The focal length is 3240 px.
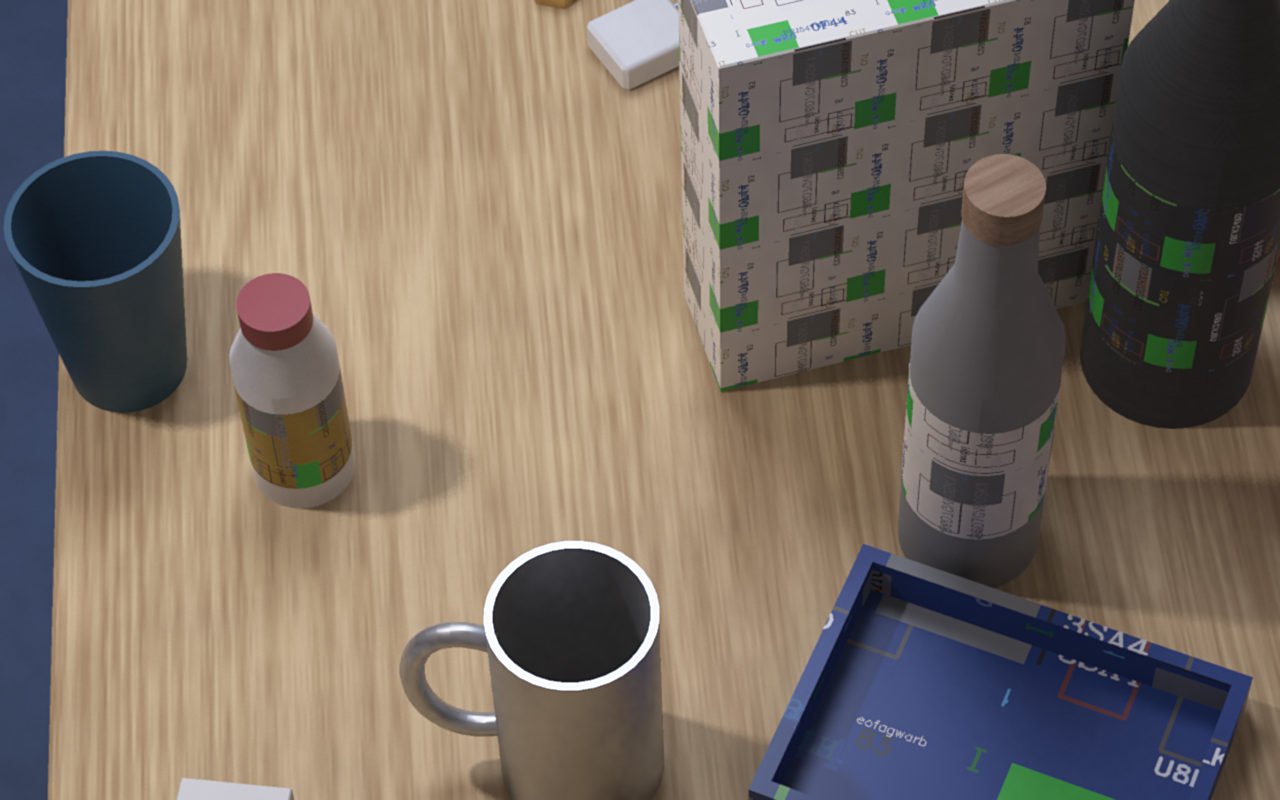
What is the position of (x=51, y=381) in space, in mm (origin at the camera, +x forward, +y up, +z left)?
(2261, 13, 411)

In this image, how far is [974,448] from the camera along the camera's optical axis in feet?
4.19

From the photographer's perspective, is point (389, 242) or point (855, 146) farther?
point (389, 242)

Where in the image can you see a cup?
(100, 239)

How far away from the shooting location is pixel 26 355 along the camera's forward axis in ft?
7.46

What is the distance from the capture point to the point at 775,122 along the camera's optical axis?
50.66 inches

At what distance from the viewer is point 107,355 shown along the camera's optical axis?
4.536ft

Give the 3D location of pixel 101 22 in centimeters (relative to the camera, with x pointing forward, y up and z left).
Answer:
(156.2, 18.2, 26.0)

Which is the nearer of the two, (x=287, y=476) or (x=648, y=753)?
(x=648, y=753)

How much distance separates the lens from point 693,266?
1.41 m

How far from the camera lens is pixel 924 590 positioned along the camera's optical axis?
1.34 m

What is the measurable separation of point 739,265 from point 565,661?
0.601 feet

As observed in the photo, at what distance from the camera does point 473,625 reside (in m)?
1.24

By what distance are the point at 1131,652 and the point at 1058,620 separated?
0.03 meters

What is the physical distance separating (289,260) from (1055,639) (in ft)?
1.30

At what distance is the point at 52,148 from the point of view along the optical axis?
2387 mm

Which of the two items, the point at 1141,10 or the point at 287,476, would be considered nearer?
the point at 287,476

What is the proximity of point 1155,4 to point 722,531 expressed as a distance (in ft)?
1.21
